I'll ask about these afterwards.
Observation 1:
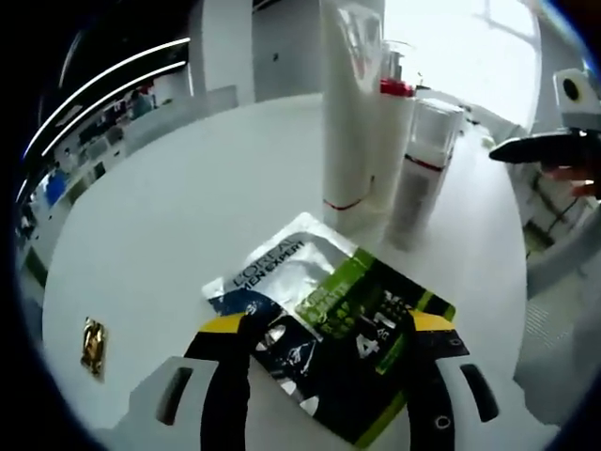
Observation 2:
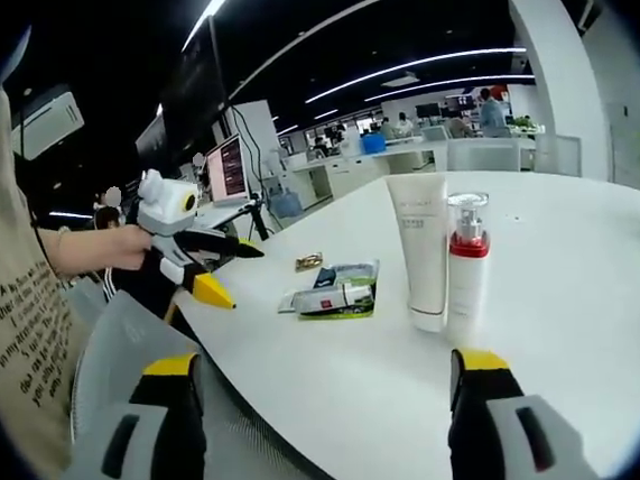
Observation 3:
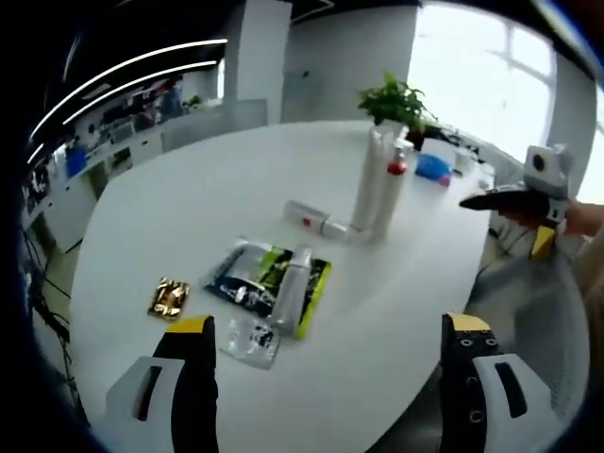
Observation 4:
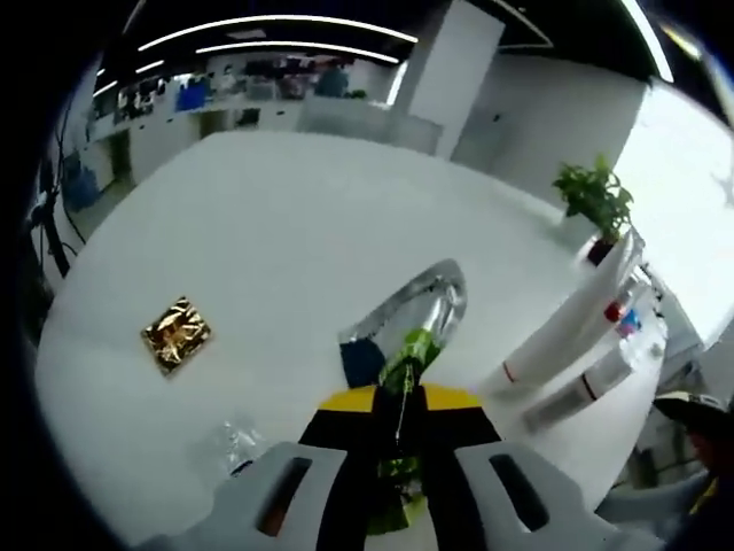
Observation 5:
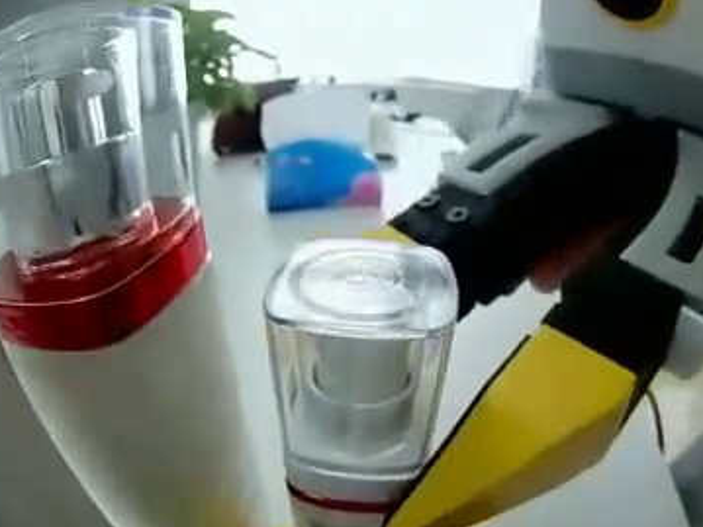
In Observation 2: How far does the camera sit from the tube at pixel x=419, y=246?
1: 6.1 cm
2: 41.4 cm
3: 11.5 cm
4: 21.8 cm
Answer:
4
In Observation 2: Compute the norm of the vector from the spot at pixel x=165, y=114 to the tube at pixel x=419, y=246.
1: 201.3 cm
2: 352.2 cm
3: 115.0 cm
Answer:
3
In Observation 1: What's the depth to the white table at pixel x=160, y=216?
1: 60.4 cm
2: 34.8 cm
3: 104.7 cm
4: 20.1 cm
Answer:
4
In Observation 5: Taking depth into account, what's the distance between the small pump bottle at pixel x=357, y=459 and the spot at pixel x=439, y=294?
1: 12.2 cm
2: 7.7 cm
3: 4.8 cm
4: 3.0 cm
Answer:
4
